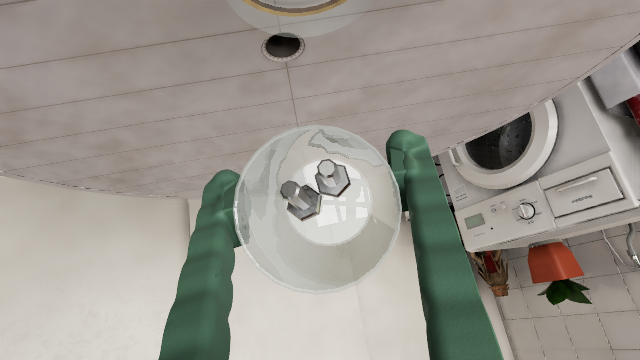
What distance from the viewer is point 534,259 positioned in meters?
1.540

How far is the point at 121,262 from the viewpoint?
1.171 meters

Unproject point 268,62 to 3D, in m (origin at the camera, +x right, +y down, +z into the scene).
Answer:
(-0.055, -0.125, 0.374)

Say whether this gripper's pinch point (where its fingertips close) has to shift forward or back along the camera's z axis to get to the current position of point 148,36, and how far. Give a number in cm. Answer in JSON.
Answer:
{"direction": "forward", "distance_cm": 14.2}

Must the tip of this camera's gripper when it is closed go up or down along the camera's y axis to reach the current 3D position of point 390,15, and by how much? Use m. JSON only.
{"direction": "up", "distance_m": 0.156}

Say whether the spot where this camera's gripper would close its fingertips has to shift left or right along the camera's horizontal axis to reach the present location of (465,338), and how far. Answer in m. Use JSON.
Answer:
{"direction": "right", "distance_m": 0.029}

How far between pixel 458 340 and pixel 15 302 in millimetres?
1333

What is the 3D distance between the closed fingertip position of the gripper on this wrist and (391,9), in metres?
0.236

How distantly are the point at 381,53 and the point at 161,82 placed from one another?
0.240 meters

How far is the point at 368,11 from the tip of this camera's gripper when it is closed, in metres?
0.227

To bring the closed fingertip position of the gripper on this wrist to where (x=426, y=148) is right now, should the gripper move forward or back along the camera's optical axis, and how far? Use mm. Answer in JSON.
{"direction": "back", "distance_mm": 23}

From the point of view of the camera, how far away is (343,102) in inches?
18.60

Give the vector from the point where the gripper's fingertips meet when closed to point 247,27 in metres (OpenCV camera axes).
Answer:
(-0.065, -0.138, 0.151)

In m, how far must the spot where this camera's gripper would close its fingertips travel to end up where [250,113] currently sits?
0.311

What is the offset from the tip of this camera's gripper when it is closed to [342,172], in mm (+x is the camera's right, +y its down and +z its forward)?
(14, -1, 22)

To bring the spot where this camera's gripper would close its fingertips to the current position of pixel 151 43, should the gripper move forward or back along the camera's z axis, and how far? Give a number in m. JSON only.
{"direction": "forward", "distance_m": 0.150}

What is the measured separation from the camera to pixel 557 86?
0.531 metres

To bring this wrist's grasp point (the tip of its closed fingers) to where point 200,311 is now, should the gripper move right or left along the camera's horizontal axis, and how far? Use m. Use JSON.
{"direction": "left", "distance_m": 0.028}

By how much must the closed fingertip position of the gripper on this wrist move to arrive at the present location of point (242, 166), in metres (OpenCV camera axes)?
(-0.132, -0.021, 0.437)

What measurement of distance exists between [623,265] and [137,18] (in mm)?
1938
